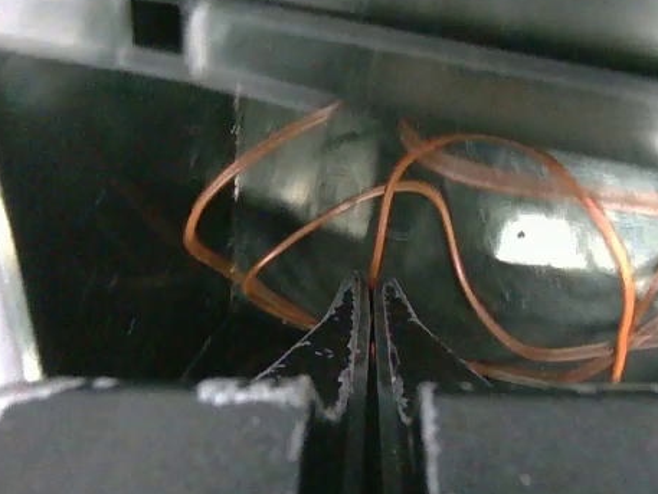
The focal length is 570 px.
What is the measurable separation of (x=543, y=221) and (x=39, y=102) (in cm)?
12.4

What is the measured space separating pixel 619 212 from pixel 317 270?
0.300 ft

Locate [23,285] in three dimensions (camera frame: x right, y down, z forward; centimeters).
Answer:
(-5.3, 0.7, 10.3)

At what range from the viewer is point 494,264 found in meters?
0.16

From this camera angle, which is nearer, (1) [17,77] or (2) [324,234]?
(1) [17,77]

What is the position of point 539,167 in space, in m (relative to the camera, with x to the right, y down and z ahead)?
(0.057, -0.021, 0.148)

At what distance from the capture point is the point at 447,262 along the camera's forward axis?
6.64 inches

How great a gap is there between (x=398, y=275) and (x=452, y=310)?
20 mm

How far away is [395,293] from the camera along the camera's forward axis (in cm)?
12.7

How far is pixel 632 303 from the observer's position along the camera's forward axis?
0.16 m

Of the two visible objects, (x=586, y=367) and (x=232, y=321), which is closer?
(x=586, y=367)

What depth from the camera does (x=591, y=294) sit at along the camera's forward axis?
0.524 feet

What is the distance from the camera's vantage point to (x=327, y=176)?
0.17m

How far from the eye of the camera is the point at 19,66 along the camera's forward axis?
0.268ft

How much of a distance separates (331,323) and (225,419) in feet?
0.25

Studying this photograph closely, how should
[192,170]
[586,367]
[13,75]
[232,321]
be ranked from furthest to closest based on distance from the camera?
[232,321] > [586,367] > [192,170] > [13,75]

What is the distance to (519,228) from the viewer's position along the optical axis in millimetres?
156
